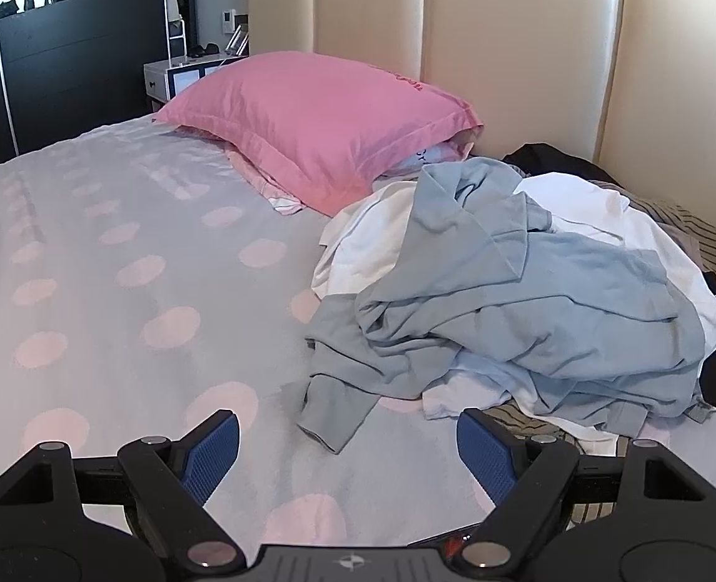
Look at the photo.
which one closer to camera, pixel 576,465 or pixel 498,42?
pixel 576,465
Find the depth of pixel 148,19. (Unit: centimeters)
201 centimetres
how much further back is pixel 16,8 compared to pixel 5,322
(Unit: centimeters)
100 centimetres
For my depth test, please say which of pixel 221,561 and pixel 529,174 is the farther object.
pixel 529,174
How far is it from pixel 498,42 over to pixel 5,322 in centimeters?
102 centimetres
